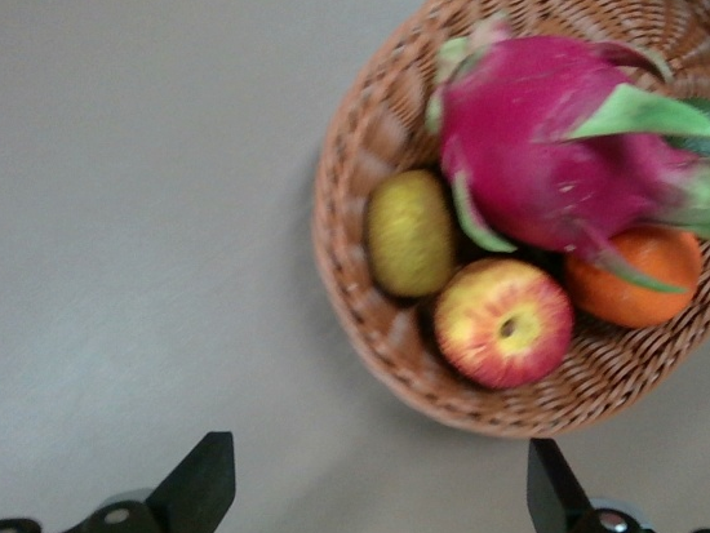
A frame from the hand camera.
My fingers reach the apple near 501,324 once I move 56 mm to the right, 29 mm up and 99 mm forward.
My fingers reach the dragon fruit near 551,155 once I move 72 mm to the right, 110 mm up and 67 mm forward.
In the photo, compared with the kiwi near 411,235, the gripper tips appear lower.
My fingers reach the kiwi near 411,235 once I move 9 mm to the right, 75 mm up and 97 mm forward.
